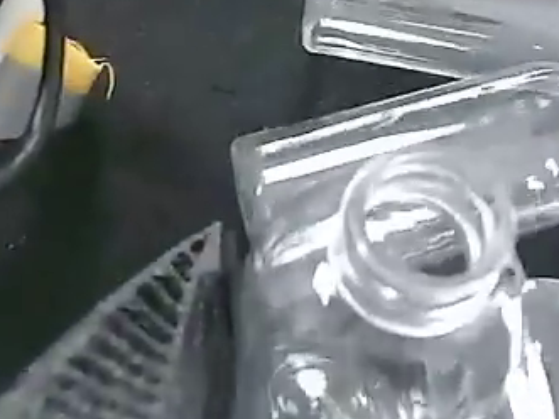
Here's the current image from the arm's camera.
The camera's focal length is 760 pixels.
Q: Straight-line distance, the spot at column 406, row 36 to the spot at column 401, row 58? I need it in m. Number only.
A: 0.007
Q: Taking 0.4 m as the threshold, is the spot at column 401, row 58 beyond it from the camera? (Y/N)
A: N
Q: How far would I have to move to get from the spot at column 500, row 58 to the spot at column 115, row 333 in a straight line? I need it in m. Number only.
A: 0.137
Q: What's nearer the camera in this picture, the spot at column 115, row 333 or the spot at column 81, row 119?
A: spot at column 115, row 333
